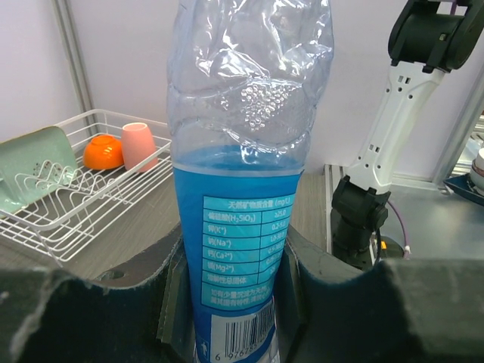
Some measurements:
Operator: Quick check: width of the label seen at (244, 231)? Answer in millimeters. No need to be exact. Say it as you would aloud.
Robot: twenty-six millimetres
Operator: Which of the label seen at (244, 231) and the green plate seen at (41, 154) is the camera farther from?
Robot: the green plate
Operator: Give me the range from the camera to the bottle seen at (249, 63). Answer in millimeters. No need to be exact. Say it as you would aloud.
Robot: eighty-three millimetres
